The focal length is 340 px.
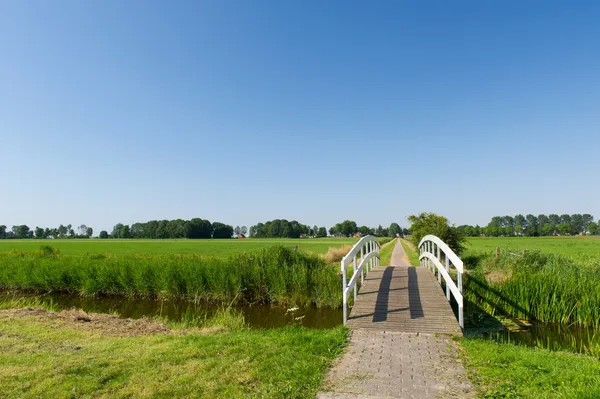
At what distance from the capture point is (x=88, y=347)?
19.4 feet

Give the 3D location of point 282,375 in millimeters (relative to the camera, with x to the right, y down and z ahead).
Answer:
(-236, 2369, 4516)

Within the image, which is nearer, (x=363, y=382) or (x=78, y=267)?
(x=363, y=382)

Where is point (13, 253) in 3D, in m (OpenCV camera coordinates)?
(-22.98, 4.33, 26.91)

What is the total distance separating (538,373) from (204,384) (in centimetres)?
441

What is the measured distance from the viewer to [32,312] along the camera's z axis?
30.8ft

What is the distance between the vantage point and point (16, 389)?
4.01 metres

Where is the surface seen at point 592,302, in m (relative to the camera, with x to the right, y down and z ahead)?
(8.69, 3.06, 9.96)

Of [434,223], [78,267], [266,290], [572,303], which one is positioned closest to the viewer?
[572,303]

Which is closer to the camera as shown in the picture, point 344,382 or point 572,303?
point 344,382

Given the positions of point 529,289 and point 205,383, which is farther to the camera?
point 529,289

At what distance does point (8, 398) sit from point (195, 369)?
6.72 feet

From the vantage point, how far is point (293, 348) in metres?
5.73

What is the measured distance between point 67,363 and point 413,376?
16.2 feet

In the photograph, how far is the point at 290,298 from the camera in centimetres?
1391

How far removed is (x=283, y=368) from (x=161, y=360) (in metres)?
1.87

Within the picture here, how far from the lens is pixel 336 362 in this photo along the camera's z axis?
17.0 ft

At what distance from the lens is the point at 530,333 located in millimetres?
9070

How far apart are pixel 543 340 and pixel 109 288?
17.2 m

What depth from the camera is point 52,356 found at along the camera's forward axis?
17.3 feet

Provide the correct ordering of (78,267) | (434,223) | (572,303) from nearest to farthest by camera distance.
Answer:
1. (572,303)
2. (78,267)
3. (434,223)

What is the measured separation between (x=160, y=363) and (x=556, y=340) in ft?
30.4

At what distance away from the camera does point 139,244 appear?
64250 millimetres
